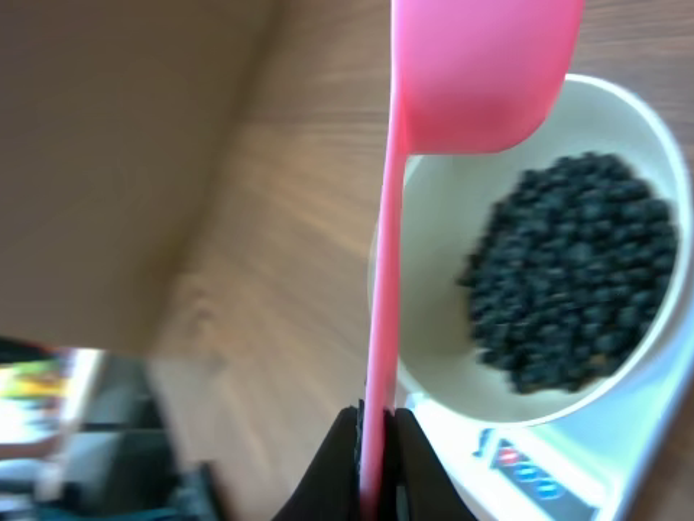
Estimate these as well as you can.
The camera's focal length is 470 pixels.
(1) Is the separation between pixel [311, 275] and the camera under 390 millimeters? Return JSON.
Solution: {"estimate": false}
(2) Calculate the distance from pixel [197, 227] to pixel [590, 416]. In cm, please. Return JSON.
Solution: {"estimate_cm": 81.4}
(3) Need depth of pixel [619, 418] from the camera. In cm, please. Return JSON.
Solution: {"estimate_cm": 22.7}
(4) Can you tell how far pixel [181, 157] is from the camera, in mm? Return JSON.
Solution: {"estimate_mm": 877}
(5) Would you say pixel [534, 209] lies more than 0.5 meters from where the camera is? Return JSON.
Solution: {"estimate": false}
